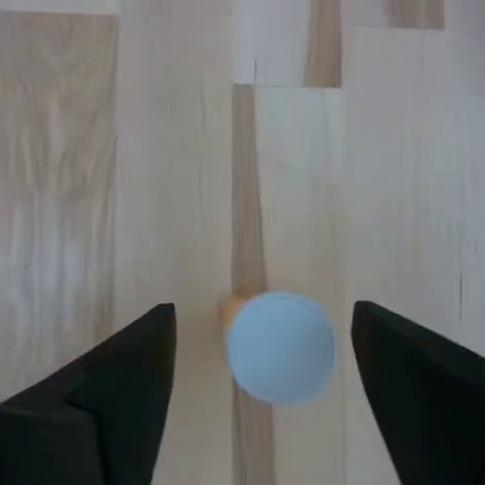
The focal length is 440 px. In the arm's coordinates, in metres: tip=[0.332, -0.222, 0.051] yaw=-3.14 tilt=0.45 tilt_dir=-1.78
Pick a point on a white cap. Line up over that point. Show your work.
White cap: at (283, 349)
Where the gripper would land: (264, 322)
Offset right in the picture ≈ 0.004 m
Offset up in the picture ≈ -0.006 m
Picture right, in the arm's axes = (cos(yaw), sin(yaw)) = (cos(-3.14), sin(-3.14)) = (-1.000, -0.002)
Picture up, in the arm's axes = (-sin(yaw), cos(yaw)) = (0.002, -1.000)
Move = offset right * picture right + offset up * picture up = 0.004 * (-1.000, -0.002) + (-0.006) * (0.002, -1.000) = (-0.004, 0.006) m
Goal = tip + move = (0.332, -0.222) + (-0.004, 0.006) = (0.328, -0.216) m
Distance to move = sqrt((-0.004)^2 + 0.006^2) = 0.007 m
Already lined up (within 0.02 m)? 0.007 < 0.02, so yes
